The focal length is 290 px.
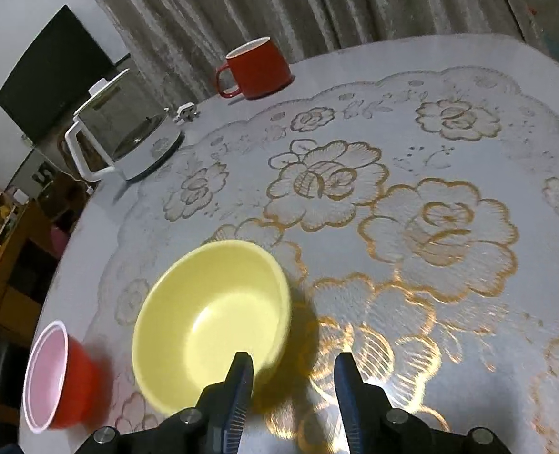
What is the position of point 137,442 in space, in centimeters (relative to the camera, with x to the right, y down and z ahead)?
(-4.3, 5.9, 6.0)

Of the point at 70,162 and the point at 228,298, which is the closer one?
the point at 228,298

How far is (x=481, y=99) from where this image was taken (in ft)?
0.850

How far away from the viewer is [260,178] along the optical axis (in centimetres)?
29.9

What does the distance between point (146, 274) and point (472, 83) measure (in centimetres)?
45.3

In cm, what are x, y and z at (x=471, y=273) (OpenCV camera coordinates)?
(11.9, 2.4, 15.3)

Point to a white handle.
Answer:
(81, 157)

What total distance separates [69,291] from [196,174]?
0.261m

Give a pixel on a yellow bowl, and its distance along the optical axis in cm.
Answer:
[210,324], 20.4 cm

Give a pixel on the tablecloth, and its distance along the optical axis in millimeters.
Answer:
(442, 236), 178 millimeters

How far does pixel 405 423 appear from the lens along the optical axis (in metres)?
0.064

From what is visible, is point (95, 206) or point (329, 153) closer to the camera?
point (329, 153)

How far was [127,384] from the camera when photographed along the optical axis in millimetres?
204

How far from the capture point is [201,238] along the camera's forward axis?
279mm

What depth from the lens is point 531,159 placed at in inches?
7.26

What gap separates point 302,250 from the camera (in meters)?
0.218

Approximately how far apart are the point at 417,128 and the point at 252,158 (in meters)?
0.182

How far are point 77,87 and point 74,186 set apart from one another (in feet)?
2.879

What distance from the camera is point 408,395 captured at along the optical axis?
0.125 metres

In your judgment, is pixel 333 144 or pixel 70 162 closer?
pixel 333 144

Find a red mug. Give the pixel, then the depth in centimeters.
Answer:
(257, 69), 42.0 centimeters
